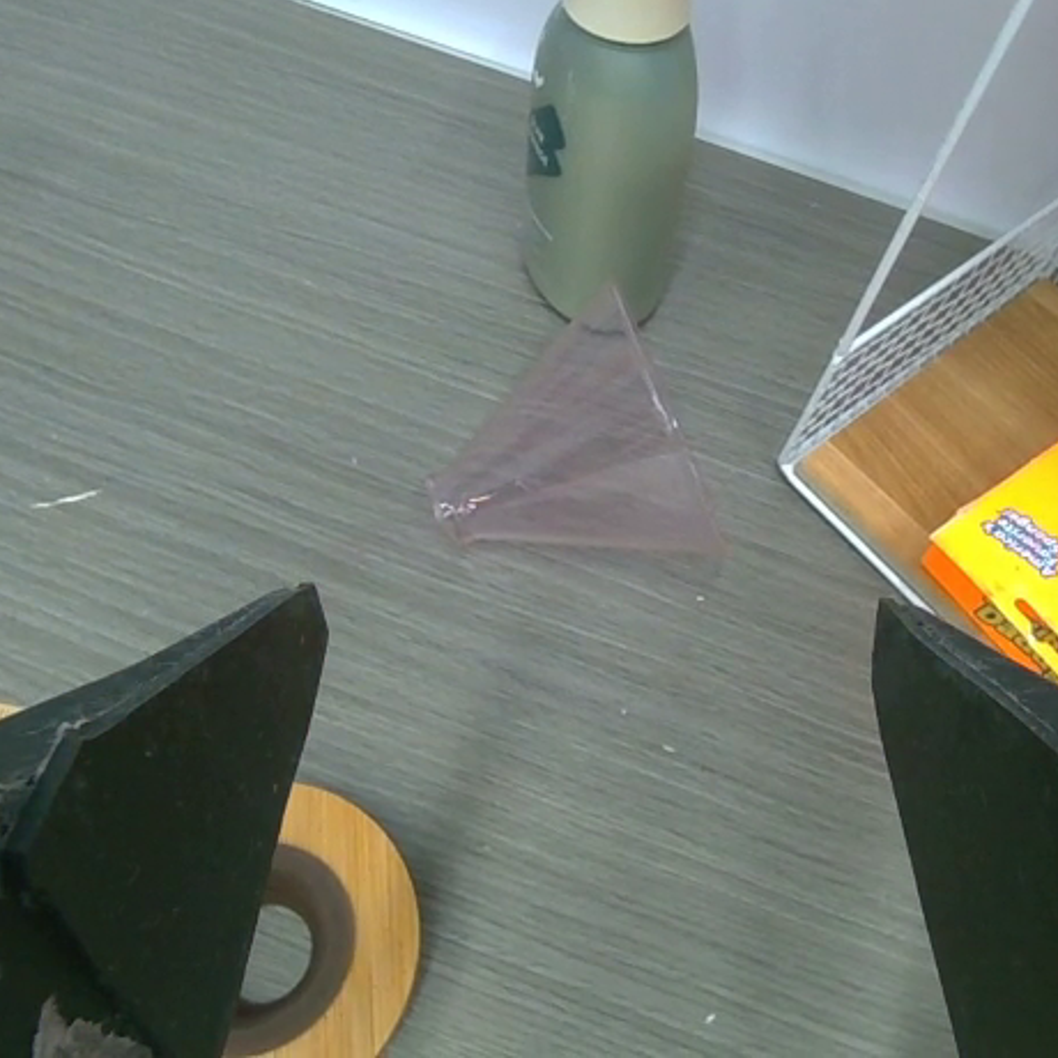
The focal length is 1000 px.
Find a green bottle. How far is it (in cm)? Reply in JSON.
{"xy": [615, 79], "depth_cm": 36.4}
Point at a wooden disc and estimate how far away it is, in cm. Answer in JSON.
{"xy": [330, 829], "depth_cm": 32.0}
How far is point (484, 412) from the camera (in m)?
0.44
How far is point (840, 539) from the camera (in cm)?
42.7
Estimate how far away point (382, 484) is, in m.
0.41
